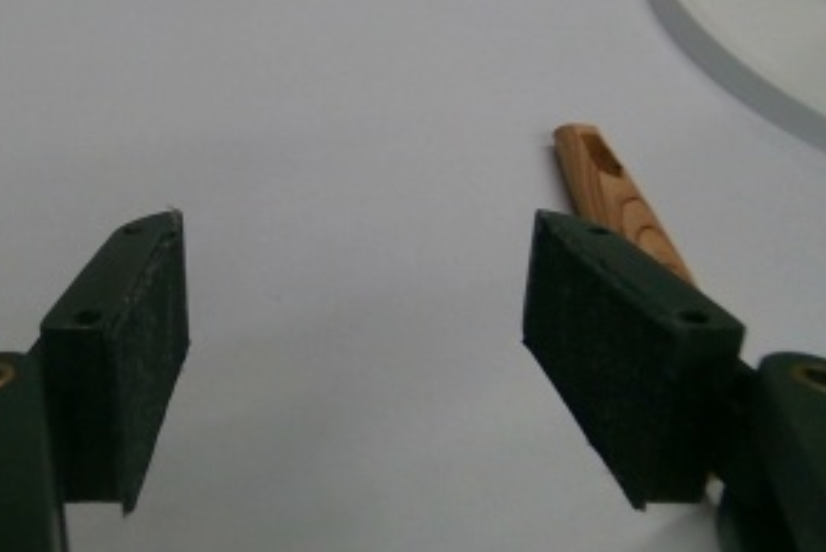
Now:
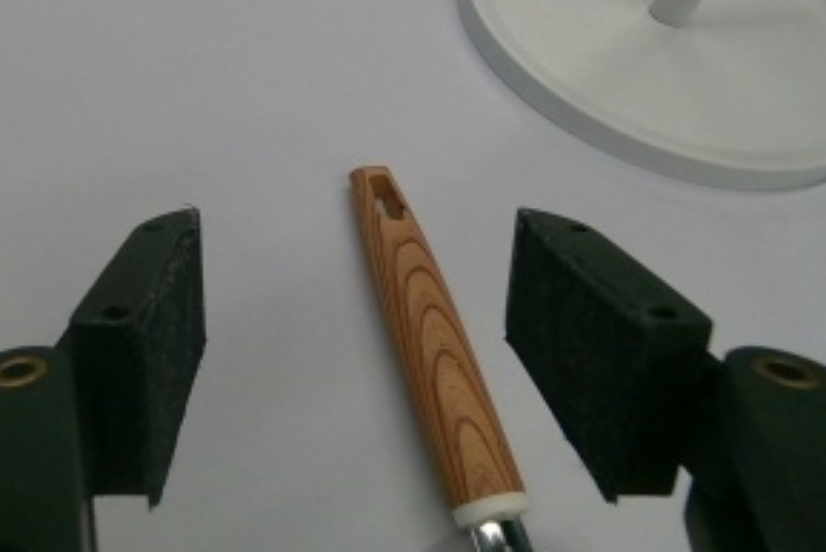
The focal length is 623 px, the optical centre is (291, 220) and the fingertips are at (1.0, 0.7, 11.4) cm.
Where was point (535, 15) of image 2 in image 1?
[733, 4]
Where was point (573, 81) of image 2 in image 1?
[779, 69]
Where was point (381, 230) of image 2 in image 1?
[602, 186]
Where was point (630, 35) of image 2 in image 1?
out of view
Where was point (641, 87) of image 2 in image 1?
out of view
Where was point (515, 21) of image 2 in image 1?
[713, 7]
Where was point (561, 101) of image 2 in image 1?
[770, 87]
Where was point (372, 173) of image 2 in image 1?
[582, 131]
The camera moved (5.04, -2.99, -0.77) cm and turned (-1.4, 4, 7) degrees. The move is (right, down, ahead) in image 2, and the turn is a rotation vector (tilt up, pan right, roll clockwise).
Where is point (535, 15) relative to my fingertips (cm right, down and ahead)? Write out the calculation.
Match in image 1: (733, 4)
Lens distortion: small
With the camera's turn undone = (733, 4) rotated by (1.4, -4, -7) degrees = (646, -51)
Disparity in x = 646 − 535 = 111 px
Pixels from centre = 646 − 291 = 355 px
Depth = (focal length × move right − pixels from centre × move ahead) ÷ disparity = (623 × 5.04 − 355 × (-0.77)) ÷ 111 = (3139.92 − (-273.35)) ÷ 111 = 3413.27 ÷ 111 = 30.8 cm
Right of the camera = (x − centre x) × depth ÷ focal length = (535 − 291) × 30.8 ÷ 623 = 12.1 cm
Down from the camera = (y − centre y) × depth ÷ focal length = (15 − 220) × 30.8 ÷ 623 = -10.1 cm
Offset = (right, down, depth) − fingertips = (12.1, -10.1, 30.8) − (1.0, 0.7, 11.4) = (11.1, -10.8, 19.4) cm
Between the fingers? no
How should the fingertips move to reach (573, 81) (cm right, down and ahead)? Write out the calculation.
Match in image 1: (779, 69)
Lens distortion: small
With the camera's turn undone = (779, 69) rotated by (1.4, -4, -7) degrees = (694, 7)
Disparity in x = 694 − 573 = 121 px
Pixels from centre = 694 − 291 = 403 px
Depth = (focal length × move right − pixels from centre × move ahead) ÷ disparity = (623 × 5.04 − 403 × (-0.77)) ÷ 121 = (3139.92 − (-310.31)) ÷ 121 = 3450.23 ÷ 121 = 28.5 cm
Right of the camera = (x − centre x) × depth ÷ focal length = (573 − 291) × 28.5 ÷ 623 = 12.9 cm
Down from the camera = (y − centre y) × depth ÷ focal length = (81 − 220) × 28.5 ÷ 623 = -6.4 cm
Offset = (right, down, depth) − fingertips = (12.9, -6.4, 28.5) − (1.0, 0.7, 11.4) = (11.9, -7.1, 17.1) cm
Between the fingers? no
